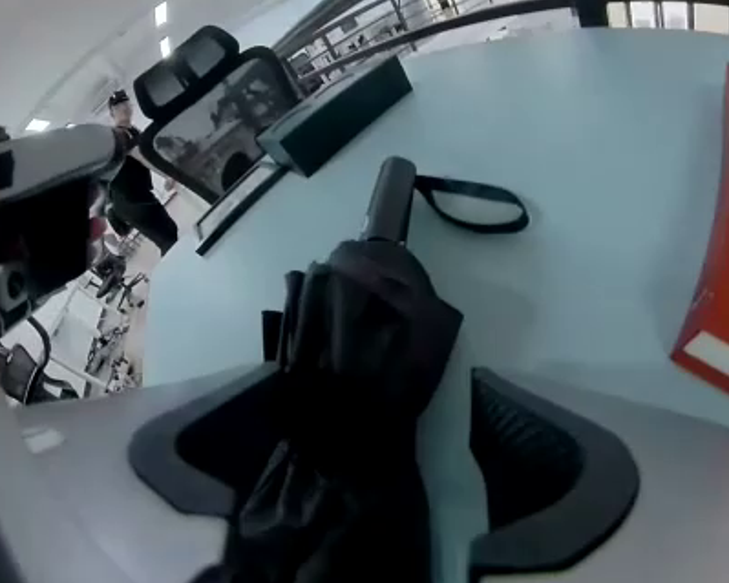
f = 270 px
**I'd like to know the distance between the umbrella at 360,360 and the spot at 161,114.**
Approx. 37.4 inches

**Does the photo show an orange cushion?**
No

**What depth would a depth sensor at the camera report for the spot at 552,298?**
Approx. 4.9 inches

